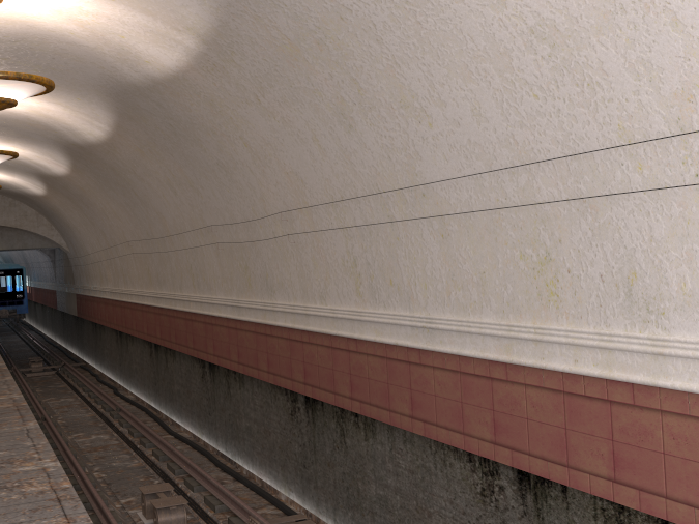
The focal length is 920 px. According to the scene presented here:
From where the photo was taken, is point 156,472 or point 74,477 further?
point 156,472

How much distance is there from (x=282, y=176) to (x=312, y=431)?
2.73 metres

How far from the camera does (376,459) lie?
812cm

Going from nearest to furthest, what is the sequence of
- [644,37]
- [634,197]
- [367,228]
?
[644,37] → [634,197] → [367,228]

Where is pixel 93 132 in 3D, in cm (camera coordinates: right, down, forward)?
(-356, -181, 1274)

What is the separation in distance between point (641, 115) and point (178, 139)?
712 centimetres

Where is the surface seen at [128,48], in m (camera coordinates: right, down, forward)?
(-2.05, -1.99, 8.53)

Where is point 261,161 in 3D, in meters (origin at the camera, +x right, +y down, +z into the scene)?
(-0.86, -0.99, 8.94)

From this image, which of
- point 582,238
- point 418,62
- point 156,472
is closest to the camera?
point 582,238

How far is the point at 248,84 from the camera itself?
7.80 m

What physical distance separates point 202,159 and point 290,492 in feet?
12.8

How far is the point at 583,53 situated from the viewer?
440cm

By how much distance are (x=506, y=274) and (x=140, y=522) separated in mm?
6265

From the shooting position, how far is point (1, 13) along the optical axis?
317 inches

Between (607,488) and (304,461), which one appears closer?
(607,488)

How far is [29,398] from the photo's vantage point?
19.1 m

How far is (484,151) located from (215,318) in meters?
7.55

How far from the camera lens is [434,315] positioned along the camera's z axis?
266 inches

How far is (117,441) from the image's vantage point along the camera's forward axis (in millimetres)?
15035

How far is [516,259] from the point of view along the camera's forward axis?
18.5ft

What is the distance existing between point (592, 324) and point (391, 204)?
90.1 inches

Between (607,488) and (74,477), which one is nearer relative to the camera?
(607,488)

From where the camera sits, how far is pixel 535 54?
469 centimetres
